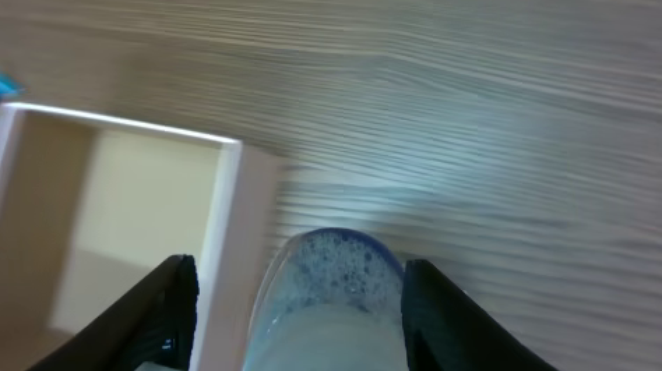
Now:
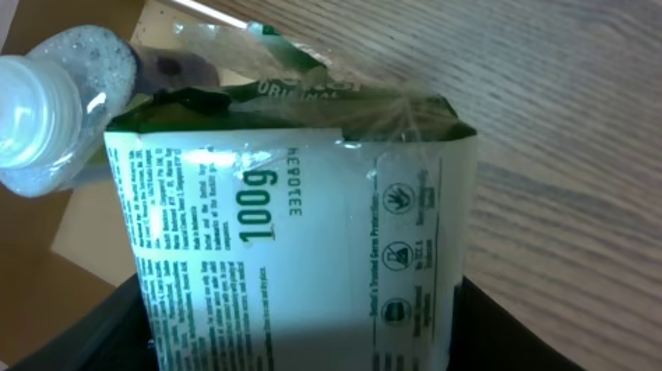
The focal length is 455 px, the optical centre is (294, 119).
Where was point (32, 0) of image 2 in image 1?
[22, 140]
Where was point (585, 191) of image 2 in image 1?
[396, 185]
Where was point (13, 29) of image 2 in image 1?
[11, 159]
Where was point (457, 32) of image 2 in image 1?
[293, 104]
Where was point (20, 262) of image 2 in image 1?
[28, 331]
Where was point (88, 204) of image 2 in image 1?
[76, 282]
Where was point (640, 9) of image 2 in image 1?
[395, 64]
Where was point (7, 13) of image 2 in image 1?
[7, 149]
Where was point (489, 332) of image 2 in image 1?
on the gripper
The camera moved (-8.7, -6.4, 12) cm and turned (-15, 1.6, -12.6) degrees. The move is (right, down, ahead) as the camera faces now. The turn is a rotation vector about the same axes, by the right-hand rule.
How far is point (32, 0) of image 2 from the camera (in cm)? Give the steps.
In image 1: (22, 140)
Lens distortion: small
Corrected for the turn = (22, 140) rotated by (15, -1.6, 12.6) degrees = (9, -46)
Disparity in y = -46 - 0 = -46 px
Pixels from centre = -46 - 119 = -165 px
Depth = (focal length * move down - pixels from centre * move ahead) / disparity = (455 * (-6.4) - (-165) * 12) / (-46) = (-2912 - (-1980)) / (-46) = -932 / (-46) = 20.3 cm
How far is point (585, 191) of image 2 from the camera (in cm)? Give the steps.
In image 1: (396, 185)
Lens distortion: small
Corrected for the turn = (396, 185) rotated by (15, -1.6, 12.6) degrees = (378, 85)
Disparity in x = 378 - 585 = -207 px
Pixels from centre = 378 - 294 = 84 px
Depth = (focal length * move right - pixels from centre * move ahead) / disparity = (455 * (-8.7) - 84 * 12) / (-207) = (-3958.5 - 1008) / (-207) = -4966.5 / (-207) = 24.0 cm
